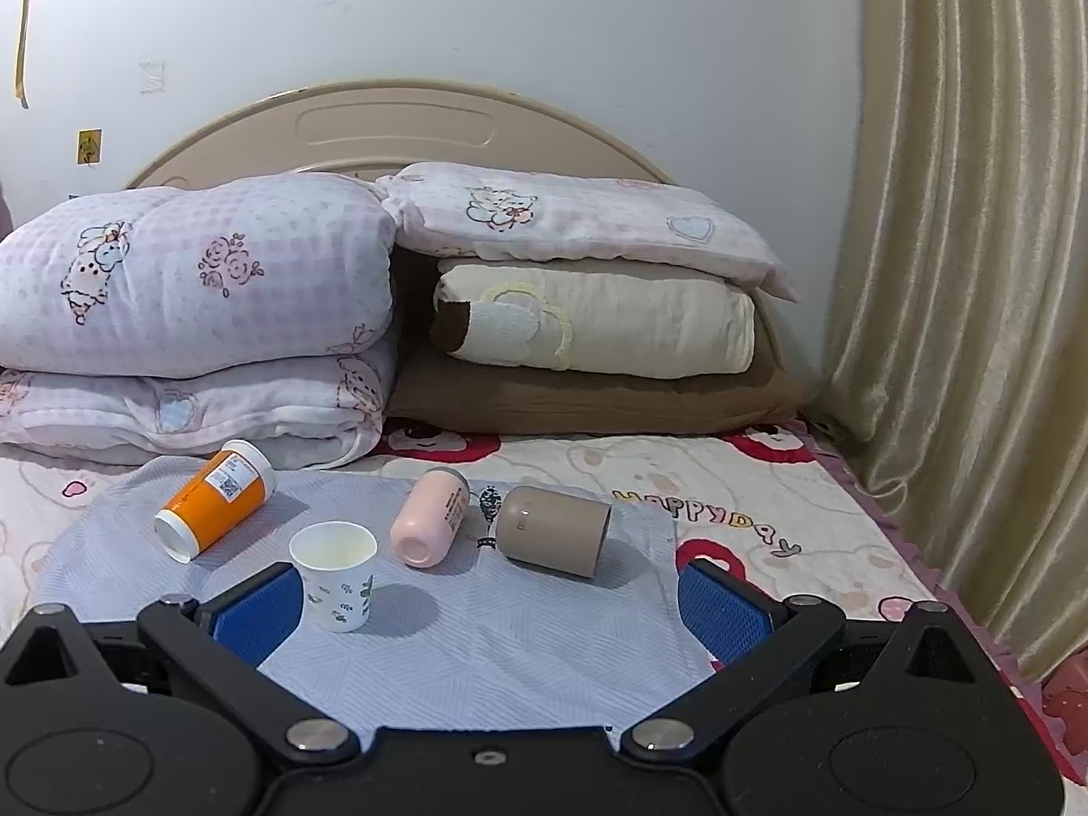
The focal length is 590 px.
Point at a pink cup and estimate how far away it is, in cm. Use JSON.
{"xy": [428, 527], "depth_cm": 56.1}
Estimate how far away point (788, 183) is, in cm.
120.3
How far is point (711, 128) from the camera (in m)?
1.145
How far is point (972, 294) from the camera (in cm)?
81.9
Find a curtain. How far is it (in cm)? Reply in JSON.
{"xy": [975, 281], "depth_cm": 80.5}
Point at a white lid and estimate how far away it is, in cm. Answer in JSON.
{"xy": [255, 462], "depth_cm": 60.6}
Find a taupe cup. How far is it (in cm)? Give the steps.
Location: (553, 530)
Edges: (497, 516), (602, 543)
Size in the image = sqrt((602 - 497)**2 + (543 - 516)**2) = 108 px
True size ~ 10.8 cm
Distance from the camera = focal length * true size / size in the image = 590 * 10.8 / 108 = 59.0 cm
